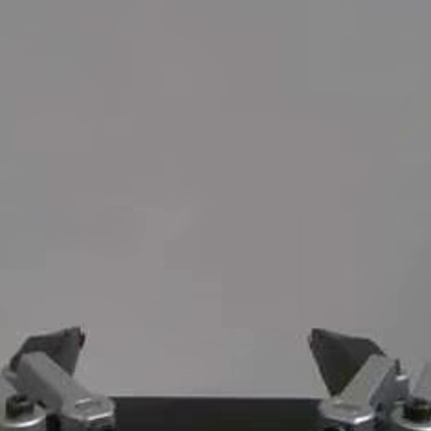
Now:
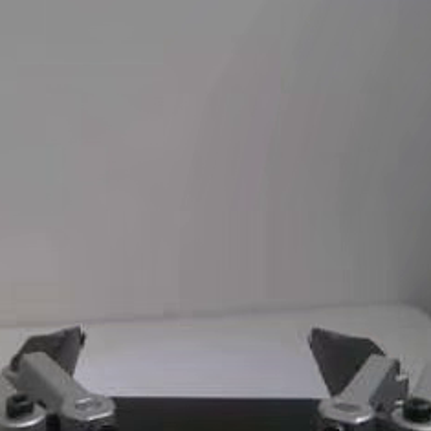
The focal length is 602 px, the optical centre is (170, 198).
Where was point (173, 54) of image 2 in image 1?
[348, 208]
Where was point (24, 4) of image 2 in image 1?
[170, 116]
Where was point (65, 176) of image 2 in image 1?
[183, 331]
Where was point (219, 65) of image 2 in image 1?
[408, 234]
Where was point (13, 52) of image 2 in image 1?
[147, 171]
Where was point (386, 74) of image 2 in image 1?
out of view
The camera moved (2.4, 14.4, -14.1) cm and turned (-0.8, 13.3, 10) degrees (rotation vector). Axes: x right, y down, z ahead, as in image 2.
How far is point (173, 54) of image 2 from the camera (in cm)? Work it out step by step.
Same point in image 1: (348, 208)
Lens distortion: small
With the camera's turn undone = (348, 208) rotated by (0.8, -13.3, -10) degrees = (202, 181)
Disparity in y = 181 − 54 = 127 px
Pixels from centre = 181 − 198 = -17 px
Depth = (focal length × move down − pixels from centre × move ahead) ÷ disparity = (602 × 14.4 − (-17) × (-14.1)) ÷ 127 = (8668.8 − 239.7) ÷ 127 = 8429.1 ÷ 127 = 66.4 cm
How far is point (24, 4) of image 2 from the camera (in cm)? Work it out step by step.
Same point in image 1: (170, 116)
Lens distortion: small
With the camera's turn undone = (170, 116) rotated by (0.8, -13.3, -10) degrees = (13, 119)
Disparity in y = 119 − 4 = 115 px
Pixels from centre = 119 − 198 = -79 px
Depth = (focal length × move down − pixels from centre × move ahead) ÷ disparity = (602 × 14.4 − (-79) × (-14.1)) ÷ 115 = (8668.8 − 1113.9) ÷ 115 = 7554.9 ÷ 115 = 65.7 cm
